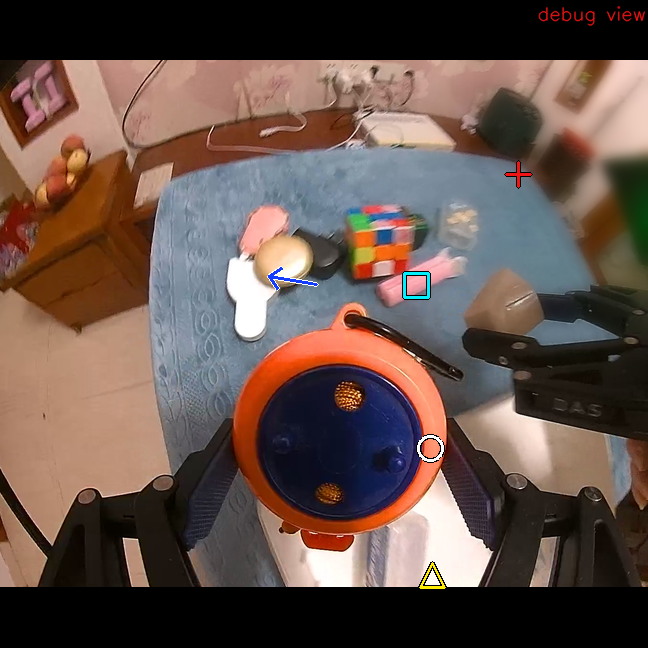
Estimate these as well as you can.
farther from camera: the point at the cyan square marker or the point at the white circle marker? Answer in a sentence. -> Of the pair the point at the cyan square marker and the point at the white circle marker, the one farther out is the point at the cyan square marker.
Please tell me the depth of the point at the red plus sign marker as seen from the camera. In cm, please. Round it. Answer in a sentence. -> Looking through the camera, the point at the red plus sign marker is about 42 cm away.
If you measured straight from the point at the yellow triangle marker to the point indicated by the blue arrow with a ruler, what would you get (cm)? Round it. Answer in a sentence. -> The point at the yellow triangle marker and the point indicated by the blue arrow sit about 33 cm from each other.
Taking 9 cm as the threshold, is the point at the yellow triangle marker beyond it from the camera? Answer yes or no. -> Yes
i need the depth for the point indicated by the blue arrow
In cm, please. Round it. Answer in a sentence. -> From where the picture was taken, the point indicated by the blue arrow is about 26 cm away.
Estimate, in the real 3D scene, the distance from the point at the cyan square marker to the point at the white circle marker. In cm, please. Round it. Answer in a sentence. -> Taking depth into account, the point at the cyan square marker and the point at the white circle marker are 23 cm apart.
